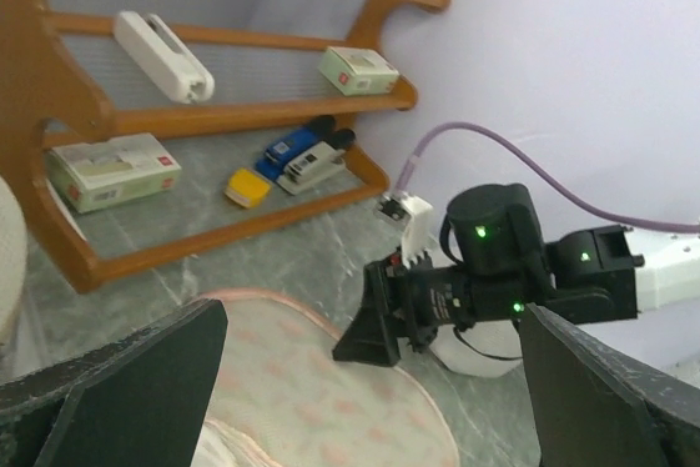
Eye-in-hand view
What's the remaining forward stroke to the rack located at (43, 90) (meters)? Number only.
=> 0.276
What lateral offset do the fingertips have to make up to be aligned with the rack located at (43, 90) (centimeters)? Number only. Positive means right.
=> -26.9
